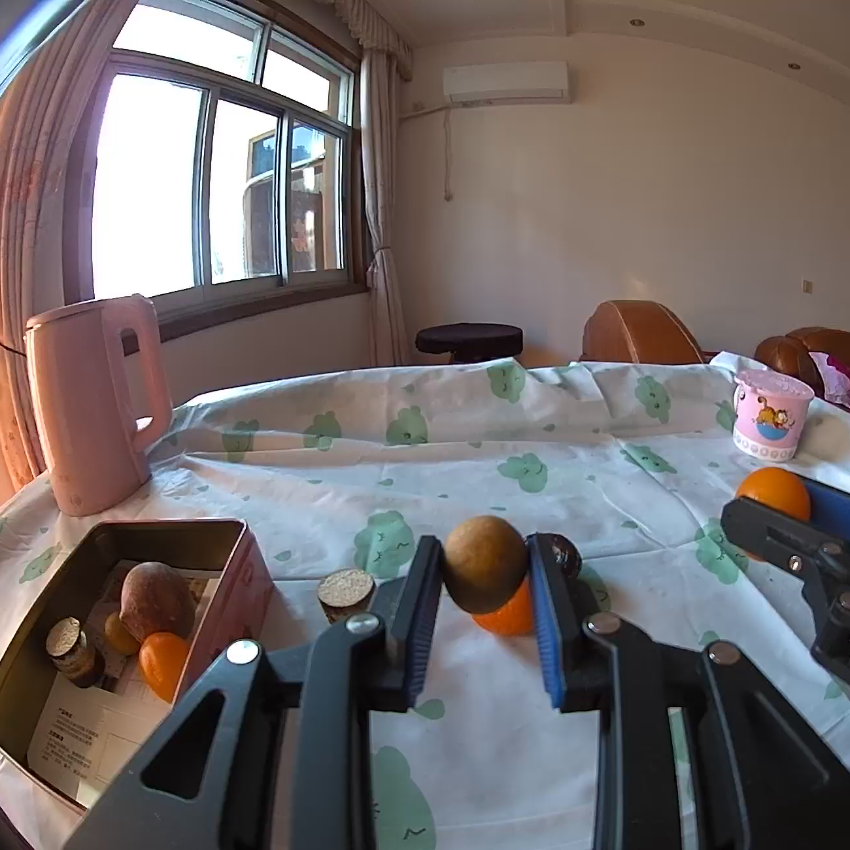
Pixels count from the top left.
Operator: Let's figure out how wide the brown round fruit at pixel (x=486, y=556) is. (Unit: inches)
Robot: 0.9
Operator: Length of the straight line joining the pink cup at pixel (x=773, y=403) and the brown round fruit at pixel (x=486, y=556)? (Unit: inches)
Robot: 15.6
